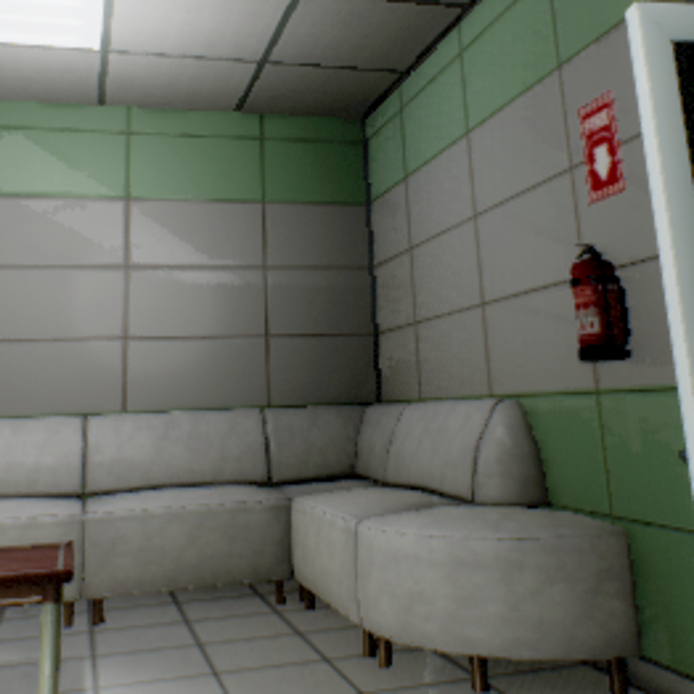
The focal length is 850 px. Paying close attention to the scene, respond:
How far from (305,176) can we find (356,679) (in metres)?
3.68

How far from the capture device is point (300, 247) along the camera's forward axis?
6296mm

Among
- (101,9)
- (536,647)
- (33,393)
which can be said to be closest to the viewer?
(536,647)

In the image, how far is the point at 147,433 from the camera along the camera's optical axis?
5691 mm

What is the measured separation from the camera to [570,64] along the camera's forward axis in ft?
12.4

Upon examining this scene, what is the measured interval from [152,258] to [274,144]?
1.27 m

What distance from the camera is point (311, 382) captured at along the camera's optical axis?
20.5 ft

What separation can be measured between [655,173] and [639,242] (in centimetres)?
162

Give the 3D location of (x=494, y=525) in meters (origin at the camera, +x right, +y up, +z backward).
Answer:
(0.58, -0.67, -3.61)

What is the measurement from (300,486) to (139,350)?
1.45 meters

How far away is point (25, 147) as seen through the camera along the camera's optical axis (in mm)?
5739

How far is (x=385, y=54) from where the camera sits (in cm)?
523

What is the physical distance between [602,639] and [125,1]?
12.3 feet

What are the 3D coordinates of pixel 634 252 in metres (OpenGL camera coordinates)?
(1.16, 0.41, -3.46)

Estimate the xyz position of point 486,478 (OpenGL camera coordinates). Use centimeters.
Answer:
(65, -57, -422)

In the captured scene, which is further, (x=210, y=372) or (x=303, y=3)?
(x=210, y=372)

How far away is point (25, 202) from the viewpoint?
18.8 feet

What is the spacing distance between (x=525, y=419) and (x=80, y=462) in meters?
2.86

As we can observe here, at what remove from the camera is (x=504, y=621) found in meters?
3.51

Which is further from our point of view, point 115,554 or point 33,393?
point 33,393

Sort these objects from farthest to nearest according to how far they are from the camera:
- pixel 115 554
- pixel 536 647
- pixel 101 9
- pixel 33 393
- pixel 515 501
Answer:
pixel 33 393 > pixel 115 554 > pixel 101 9 > pixel 515 501 > pixel 536 647

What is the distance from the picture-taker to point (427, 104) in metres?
5.35
